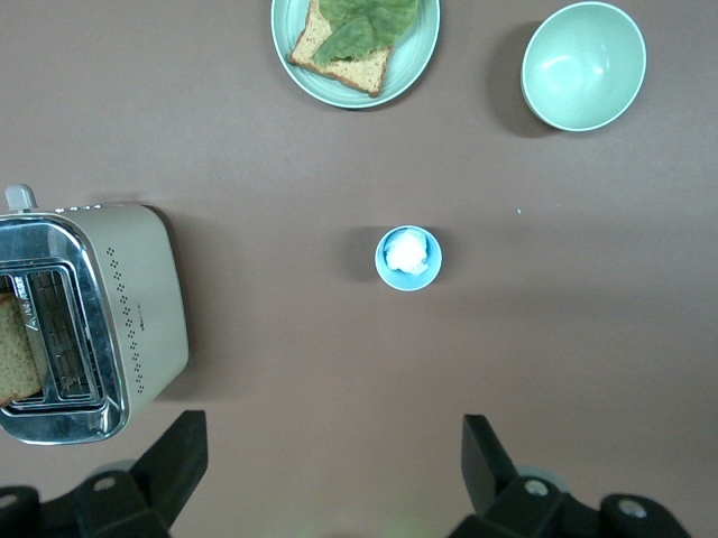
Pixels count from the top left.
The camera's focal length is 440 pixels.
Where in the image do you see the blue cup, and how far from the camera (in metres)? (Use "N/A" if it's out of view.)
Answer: [408, 258], 0.549m
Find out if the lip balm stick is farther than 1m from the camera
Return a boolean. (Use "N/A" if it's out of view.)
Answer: N/A
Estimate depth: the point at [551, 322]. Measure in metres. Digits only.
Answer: 0.599
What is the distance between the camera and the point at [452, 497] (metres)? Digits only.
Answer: 0.667
